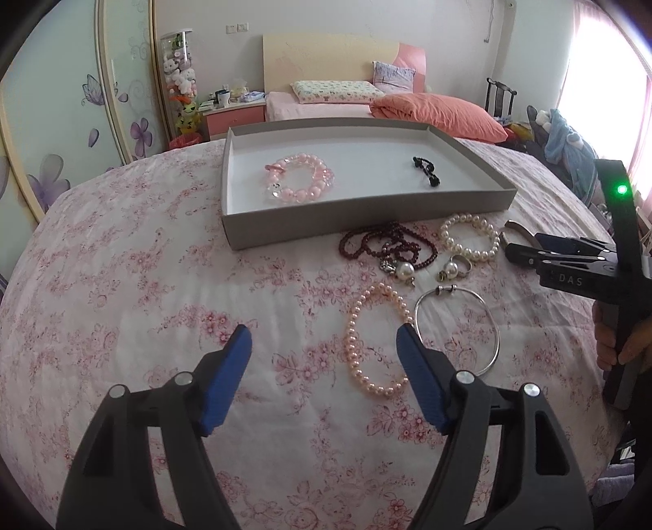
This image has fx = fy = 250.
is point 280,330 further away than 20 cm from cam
No.
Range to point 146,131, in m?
1.221 m.
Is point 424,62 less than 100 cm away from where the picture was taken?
No.
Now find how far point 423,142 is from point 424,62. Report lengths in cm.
225.8 cm.
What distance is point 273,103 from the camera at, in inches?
56.2 in.
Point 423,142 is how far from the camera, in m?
0.358 m.
